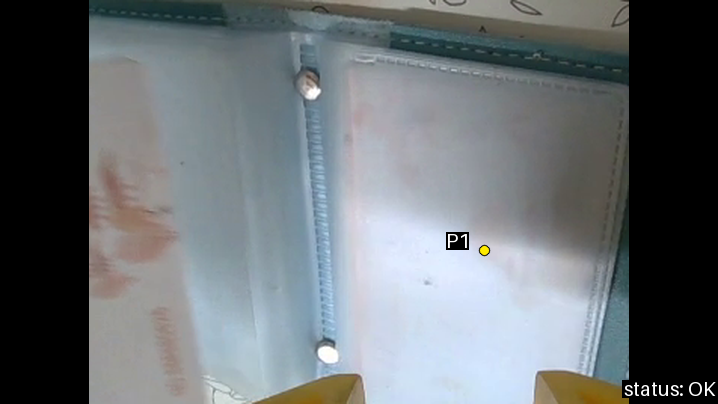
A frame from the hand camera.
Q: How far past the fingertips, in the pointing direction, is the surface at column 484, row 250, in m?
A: 0.028
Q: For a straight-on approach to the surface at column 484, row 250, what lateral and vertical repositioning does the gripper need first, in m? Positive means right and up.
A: [0.007, 0.010]
